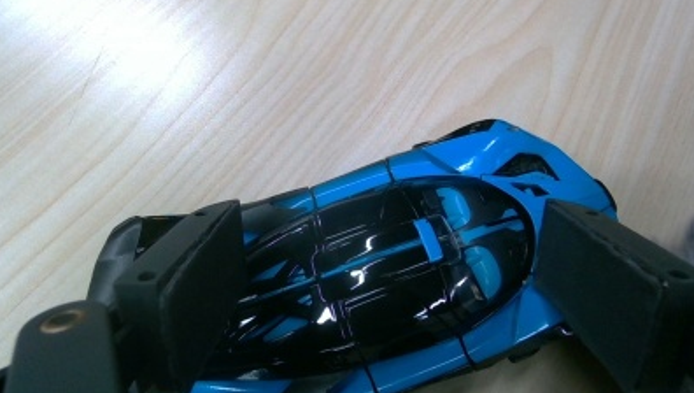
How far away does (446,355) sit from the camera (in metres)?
0.095

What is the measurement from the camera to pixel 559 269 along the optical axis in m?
0.081

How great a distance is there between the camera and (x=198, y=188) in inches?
5.84

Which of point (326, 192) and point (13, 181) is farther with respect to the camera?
point (13, 181)

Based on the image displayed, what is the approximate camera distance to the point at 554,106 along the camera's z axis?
14.9 cm

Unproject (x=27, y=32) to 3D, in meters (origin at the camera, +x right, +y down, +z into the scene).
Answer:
(-0.162, -0.083, 0.195)

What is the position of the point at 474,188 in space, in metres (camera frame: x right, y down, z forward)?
(0.038, -0.002, 0.112)

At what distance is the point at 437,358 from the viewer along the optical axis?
0.311 feet

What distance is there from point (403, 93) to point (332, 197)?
0.221ft

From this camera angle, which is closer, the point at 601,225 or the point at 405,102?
the point at 601,225

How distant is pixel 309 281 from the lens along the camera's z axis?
96mm

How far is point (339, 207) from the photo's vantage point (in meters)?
0.108

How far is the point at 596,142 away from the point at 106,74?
0.698ft

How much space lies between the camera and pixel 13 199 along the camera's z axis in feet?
0.506

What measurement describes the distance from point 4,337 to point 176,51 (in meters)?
0.131

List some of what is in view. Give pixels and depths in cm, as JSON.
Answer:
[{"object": "wooden table", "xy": [247, 93], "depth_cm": 16.5}, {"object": "blue toy car", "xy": [403, 278], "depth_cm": 9.4}]

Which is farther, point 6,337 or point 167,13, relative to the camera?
point 167,13

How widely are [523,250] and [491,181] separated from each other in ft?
0.073
